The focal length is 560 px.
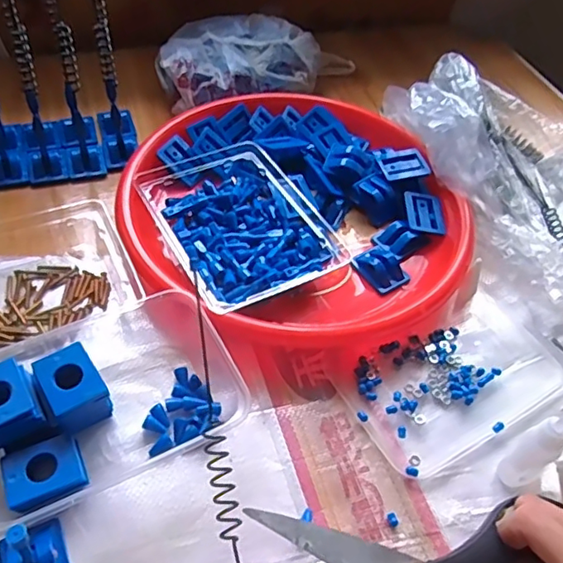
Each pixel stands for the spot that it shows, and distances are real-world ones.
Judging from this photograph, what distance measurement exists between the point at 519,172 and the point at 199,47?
0.36 metres

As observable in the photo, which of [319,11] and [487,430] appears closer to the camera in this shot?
[487,430]

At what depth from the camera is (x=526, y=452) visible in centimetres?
35.3

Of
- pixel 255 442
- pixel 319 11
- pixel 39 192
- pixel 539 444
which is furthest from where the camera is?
pixel 319 11

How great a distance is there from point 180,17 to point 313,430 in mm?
560

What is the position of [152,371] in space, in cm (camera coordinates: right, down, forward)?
(-9.3, 6.5, 40.8)

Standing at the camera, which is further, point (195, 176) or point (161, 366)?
point (195, 176)

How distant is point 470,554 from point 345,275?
230mm

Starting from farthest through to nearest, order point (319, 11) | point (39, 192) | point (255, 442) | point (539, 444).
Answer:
1. point (319, 11)
2. point (39, 192)
3. point (255, 442)
4. point (539, 444)

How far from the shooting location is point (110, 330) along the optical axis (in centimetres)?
42.4

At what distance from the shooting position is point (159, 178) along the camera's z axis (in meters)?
0.51

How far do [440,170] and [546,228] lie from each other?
0.11 m

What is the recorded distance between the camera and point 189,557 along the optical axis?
33.1cm

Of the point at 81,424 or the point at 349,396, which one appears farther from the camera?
the point at 349,396

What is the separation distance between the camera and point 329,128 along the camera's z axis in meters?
0.55

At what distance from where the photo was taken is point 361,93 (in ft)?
2.20

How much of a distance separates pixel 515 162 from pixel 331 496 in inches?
14.85

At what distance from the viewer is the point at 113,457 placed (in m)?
0.36

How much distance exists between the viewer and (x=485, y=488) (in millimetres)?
374

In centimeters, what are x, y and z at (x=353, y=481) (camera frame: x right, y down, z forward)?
(4.6, 12.8, 36.6)

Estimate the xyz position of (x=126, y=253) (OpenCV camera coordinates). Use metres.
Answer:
(-0.121, -0.022, 0.437)

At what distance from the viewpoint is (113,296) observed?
0.44 metres

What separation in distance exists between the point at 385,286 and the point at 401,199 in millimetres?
97
